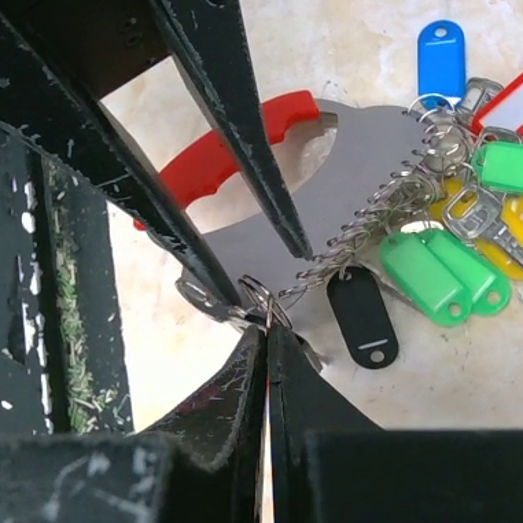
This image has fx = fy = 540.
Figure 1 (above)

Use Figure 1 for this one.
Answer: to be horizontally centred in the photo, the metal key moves left.
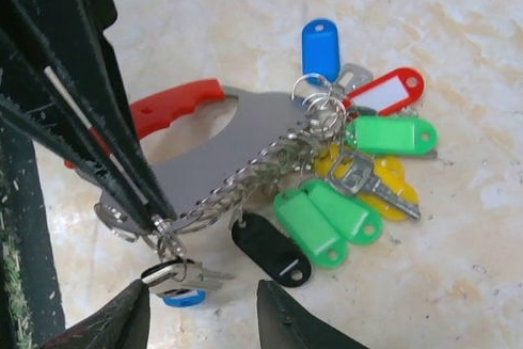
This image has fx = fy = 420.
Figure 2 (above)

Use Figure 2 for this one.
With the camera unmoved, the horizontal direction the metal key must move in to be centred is right.
